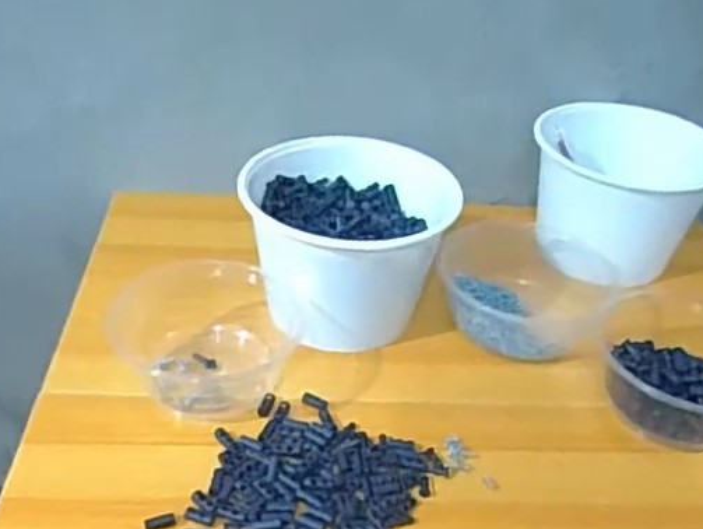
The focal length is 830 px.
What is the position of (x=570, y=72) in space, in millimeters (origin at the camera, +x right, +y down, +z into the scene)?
(191, -167, 740)

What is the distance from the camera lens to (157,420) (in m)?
0.556

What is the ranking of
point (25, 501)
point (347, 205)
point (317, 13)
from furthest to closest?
point (317, 13), point (347, 205), point (25, 501)

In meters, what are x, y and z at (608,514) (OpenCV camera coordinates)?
(0.160, 0.155, 0.516)

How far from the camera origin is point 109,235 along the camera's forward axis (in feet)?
2.393

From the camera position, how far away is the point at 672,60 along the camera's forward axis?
73.2cm

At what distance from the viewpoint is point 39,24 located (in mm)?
749

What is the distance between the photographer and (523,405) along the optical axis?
1.956 ft

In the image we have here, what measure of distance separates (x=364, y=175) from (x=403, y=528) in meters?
0.299

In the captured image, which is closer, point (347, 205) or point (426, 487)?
point (426, 487)

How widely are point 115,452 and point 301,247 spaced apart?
0.617 feet

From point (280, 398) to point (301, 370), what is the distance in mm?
32

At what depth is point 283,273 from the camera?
1.995 feet

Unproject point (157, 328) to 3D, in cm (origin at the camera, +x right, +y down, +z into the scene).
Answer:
(-14.8, 4.8, 62.9)

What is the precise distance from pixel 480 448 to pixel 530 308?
0.158 meters

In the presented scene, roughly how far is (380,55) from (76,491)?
0.454 meters

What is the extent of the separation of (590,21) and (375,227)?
10.39 inches

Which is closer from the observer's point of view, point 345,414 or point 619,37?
point 345,414

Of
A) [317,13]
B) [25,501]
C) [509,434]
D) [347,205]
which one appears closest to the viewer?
[25,501]

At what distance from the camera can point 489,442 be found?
56.4 cm

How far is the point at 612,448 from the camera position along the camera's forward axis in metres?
0.569

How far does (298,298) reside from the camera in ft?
2.005

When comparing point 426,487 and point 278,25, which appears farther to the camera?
point 278,25
